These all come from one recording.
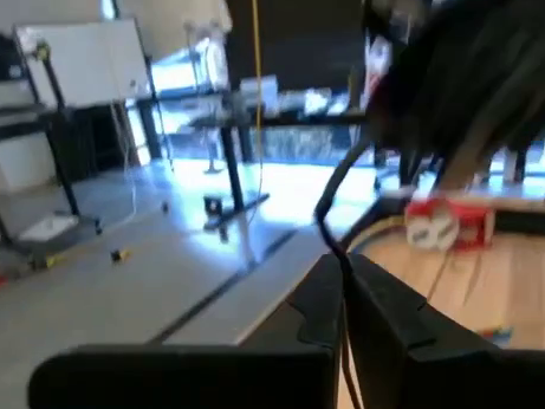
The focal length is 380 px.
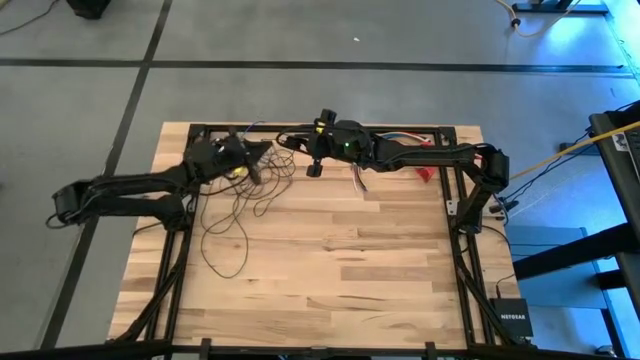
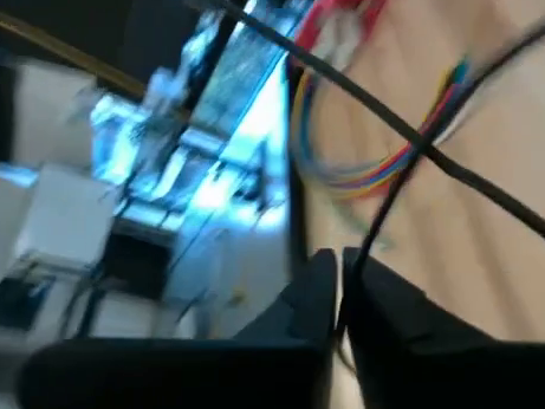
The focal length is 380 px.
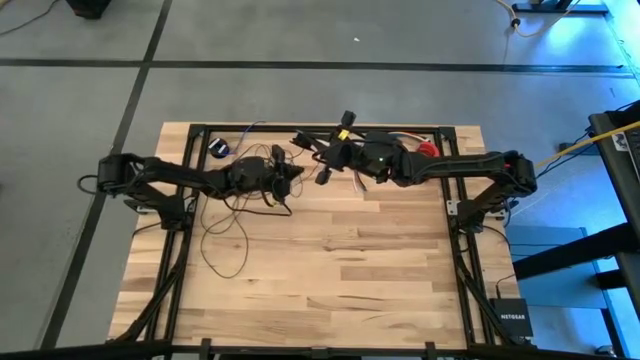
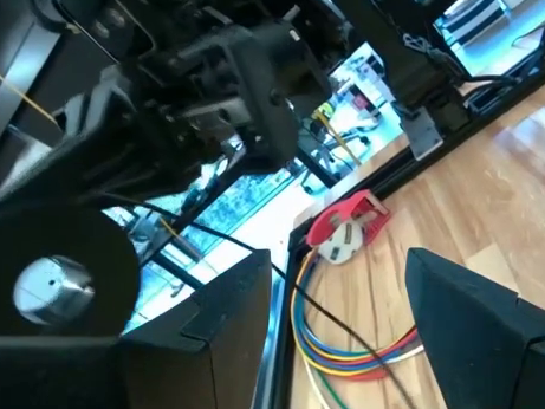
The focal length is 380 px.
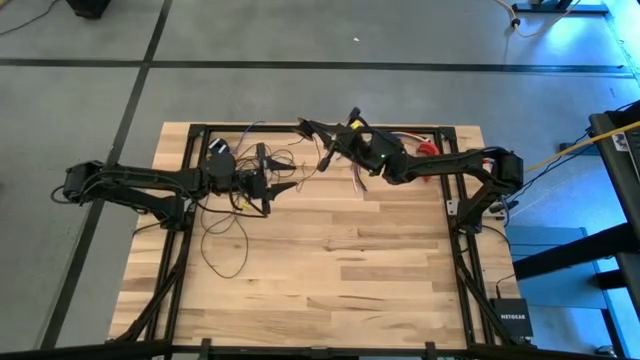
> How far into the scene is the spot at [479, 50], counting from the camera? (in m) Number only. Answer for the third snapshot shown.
0.29
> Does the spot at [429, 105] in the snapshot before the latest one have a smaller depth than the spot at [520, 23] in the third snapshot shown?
no
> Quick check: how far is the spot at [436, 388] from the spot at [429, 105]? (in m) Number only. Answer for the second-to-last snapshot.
0.40
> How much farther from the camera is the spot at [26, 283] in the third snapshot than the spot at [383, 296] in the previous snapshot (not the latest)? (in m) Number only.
2.42
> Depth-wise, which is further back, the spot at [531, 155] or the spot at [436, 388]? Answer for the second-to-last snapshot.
spot at [531, 155]
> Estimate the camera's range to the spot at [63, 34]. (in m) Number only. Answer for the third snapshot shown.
3.20
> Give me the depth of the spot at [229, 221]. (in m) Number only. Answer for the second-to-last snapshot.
3.81
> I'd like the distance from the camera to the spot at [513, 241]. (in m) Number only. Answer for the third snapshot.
0.22
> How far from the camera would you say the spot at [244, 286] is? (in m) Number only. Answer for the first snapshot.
2.17
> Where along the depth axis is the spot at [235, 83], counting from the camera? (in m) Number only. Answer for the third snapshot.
3.44
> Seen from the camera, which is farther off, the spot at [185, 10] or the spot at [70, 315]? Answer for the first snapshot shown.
spot at [185, 10]
